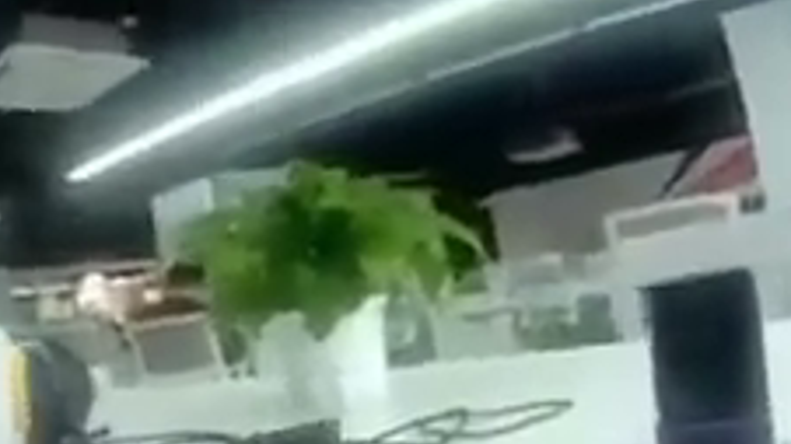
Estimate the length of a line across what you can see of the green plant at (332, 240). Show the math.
True span ≈ 18.9 cm
Opposite edges: (302, 161), (357, 305)
Span in pixels = √((357 − 302)² + (305 − 161)²) = 154 px
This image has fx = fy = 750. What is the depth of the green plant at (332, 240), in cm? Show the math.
Distance = focal length × true span ÷ span in pixels = 750 × 18.9 ÷ 154 = 92.0 cm
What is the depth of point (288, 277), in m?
0.888
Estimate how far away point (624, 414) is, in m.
0.562
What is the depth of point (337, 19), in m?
3.998
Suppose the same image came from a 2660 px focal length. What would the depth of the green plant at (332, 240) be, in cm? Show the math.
Distance = focal length × true span ÷ span in pixels = 2660 × 18.9 ÷ 154 = 326.5 cm
